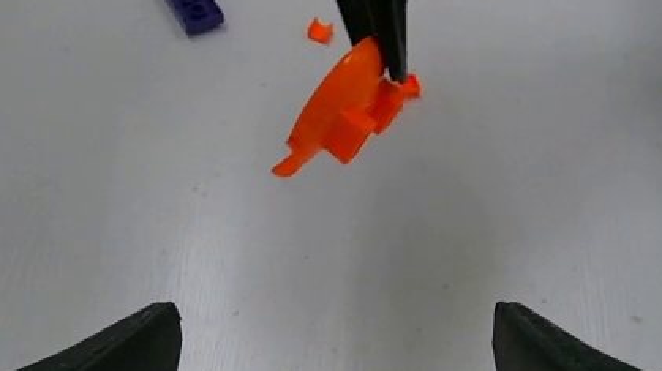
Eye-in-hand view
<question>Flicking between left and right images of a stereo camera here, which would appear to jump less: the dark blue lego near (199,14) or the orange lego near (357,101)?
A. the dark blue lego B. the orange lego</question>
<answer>A</answer>
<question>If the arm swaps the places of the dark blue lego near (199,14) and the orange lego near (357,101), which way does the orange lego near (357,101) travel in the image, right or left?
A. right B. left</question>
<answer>B</answer>
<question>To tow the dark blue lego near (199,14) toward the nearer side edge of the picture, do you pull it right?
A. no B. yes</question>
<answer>A</answer>
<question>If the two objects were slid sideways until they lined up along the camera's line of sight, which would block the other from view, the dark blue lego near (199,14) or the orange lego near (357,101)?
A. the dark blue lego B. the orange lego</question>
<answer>B</answer>
